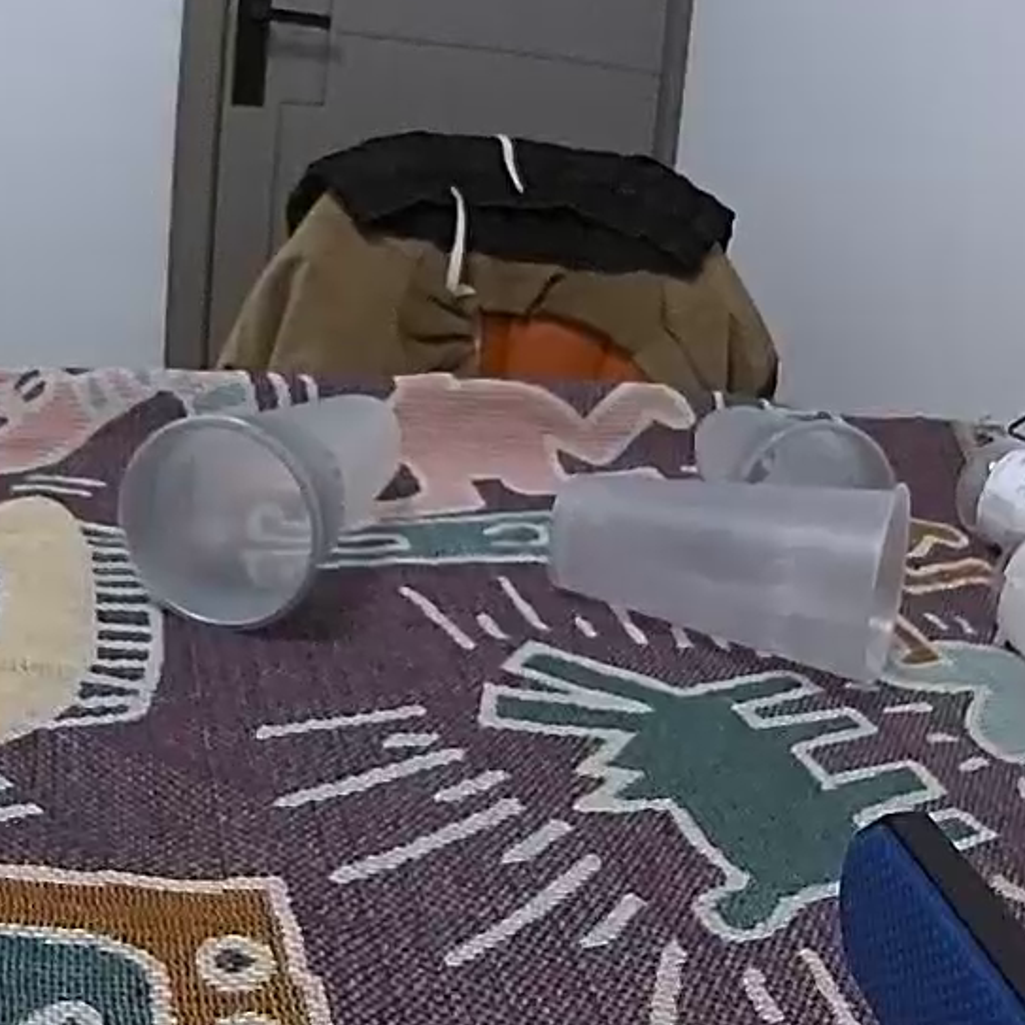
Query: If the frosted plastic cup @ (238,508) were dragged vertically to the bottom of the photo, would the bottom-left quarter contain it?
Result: Yes
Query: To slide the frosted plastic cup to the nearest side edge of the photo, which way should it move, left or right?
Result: Left
